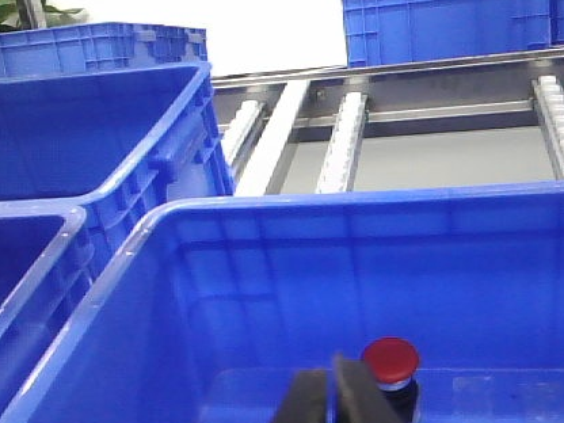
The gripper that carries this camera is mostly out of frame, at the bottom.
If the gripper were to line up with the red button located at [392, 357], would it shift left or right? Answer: right
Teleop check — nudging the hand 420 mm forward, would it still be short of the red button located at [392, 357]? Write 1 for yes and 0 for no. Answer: 0
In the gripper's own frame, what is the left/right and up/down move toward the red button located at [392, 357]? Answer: right by 45 mm, then down by 162 mm
